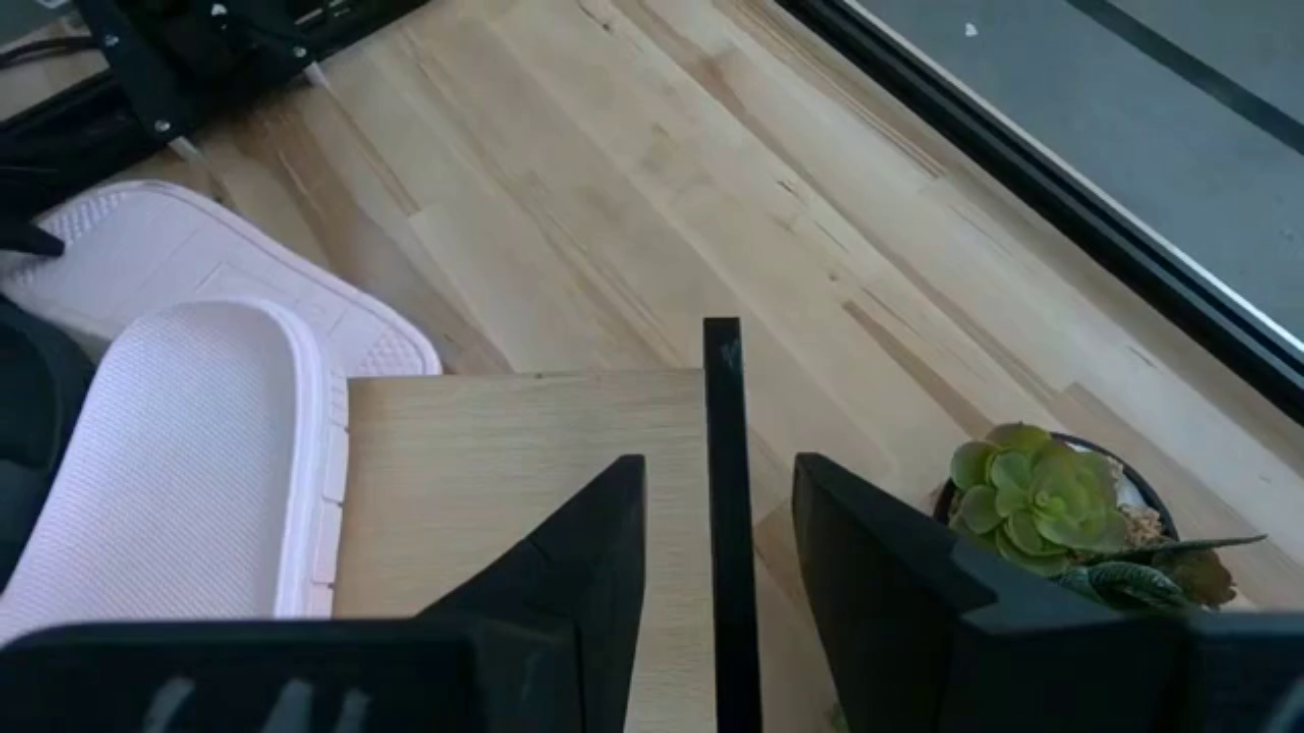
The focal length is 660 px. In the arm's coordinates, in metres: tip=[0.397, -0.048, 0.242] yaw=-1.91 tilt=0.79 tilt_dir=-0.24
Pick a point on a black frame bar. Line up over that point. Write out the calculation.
Black frame bar: at (1266, 359)
Spot straight below the gripper: (729, 548)
Error right in the picture ≈ 0.301 m
Error up in the picture ≈ 0.129 m
Picture right, in the arm's axes = (cos(yaw), sin(yaw)) = (cos(-1.91), sin(-1.91)) = (-0.333, -0.943)
Picture up, in the arm's axes = (-sin(yaw), cos(yaw)) = (0.943, -0.333)
Move = error right × picture right + error up × picture up = 0.301 × (-0.333, -0.943) + 0.129 × (0.943, -0.333) = (0.021, -0.327) m
Target = tip + move = (0.397, -0.048) + (0.021, -0.327) = (0.418, -0.375) m
Distance to move = √(0.021² + (-0.327)²) = 0.328 m
Already lined up (within 0.02 m)? 0.328 ≥ 0.02, so no
